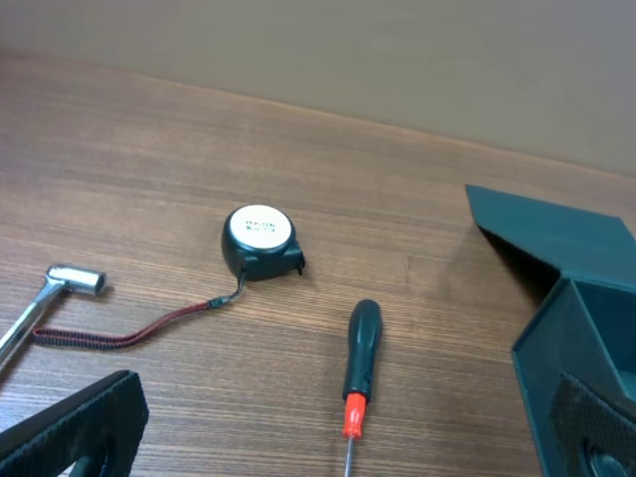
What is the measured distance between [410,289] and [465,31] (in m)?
0.358

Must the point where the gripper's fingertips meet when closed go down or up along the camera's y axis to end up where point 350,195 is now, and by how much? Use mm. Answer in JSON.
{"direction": "up", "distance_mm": 78}

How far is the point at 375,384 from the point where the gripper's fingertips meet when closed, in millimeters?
191

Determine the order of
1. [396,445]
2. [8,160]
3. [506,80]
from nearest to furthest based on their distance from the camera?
[396,445] → [8,160] → [506,80]

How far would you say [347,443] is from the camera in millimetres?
240

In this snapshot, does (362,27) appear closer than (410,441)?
No

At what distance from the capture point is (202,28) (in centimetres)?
55.1

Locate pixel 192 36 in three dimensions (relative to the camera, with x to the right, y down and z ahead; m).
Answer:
(-0.158, -0.257, 0.558)

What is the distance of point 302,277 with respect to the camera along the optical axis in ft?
1.114

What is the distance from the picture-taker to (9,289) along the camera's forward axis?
0.291 metres

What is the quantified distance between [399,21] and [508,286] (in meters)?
0.349

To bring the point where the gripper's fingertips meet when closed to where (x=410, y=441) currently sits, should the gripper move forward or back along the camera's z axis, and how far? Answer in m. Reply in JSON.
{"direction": "forward", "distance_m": 0.152}

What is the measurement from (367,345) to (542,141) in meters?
0.477

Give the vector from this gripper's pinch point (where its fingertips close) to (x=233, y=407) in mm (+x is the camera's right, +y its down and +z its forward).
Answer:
(-54, 63, 155)

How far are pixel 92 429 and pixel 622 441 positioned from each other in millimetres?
92

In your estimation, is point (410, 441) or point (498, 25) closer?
point (410, 441)

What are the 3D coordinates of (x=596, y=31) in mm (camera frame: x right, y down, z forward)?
(340, -253, 495)

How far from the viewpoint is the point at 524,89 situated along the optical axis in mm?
550

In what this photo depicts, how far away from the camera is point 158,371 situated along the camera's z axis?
0.854ft

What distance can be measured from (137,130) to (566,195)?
1.690 ft

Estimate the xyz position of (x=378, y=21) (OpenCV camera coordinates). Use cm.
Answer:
(7.5, -26.5, 52.1)

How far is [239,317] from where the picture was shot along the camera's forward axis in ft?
0.985

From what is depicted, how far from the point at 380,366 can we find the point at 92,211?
0.854 feet

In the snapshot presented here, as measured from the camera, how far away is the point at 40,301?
28.0 centimetres

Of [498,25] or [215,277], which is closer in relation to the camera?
[215,277]

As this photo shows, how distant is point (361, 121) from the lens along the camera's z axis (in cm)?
59.2

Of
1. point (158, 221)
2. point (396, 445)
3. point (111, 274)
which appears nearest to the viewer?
point (396, 445)
